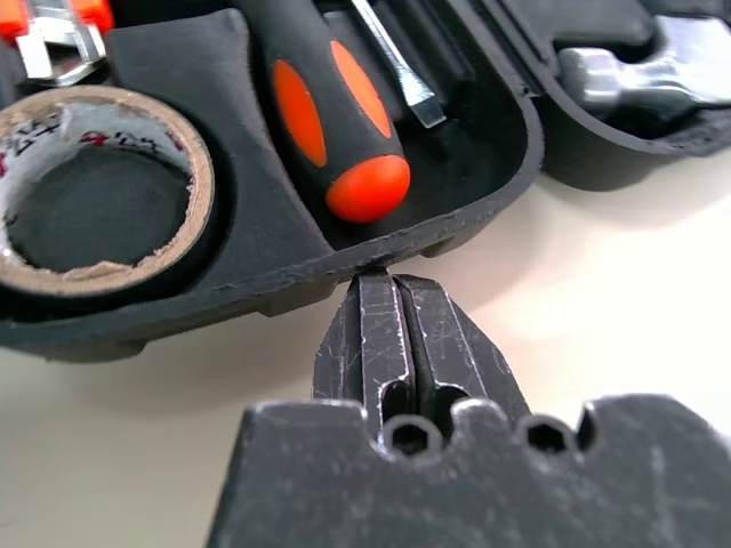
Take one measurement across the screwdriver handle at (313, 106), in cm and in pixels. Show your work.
Actual size ≈ 2.5 cm
Edge pixels: (281, 123), (369, 79)
Size in pixels = √((369 - 281)² + (123 - 79)²) = 98 px
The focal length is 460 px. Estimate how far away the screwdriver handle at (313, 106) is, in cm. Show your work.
Depth = focal length · actual size / size in pixels = 460 · 2.5 / 98 = 11.7 cm
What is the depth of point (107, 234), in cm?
10.2
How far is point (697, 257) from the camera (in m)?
0.141
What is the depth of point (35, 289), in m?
0.084
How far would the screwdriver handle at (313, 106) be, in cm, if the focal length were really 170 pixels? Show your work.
Depth = focal length · actual size / size in pixels = 170 · 2.5 / 98 = 4.3 cm
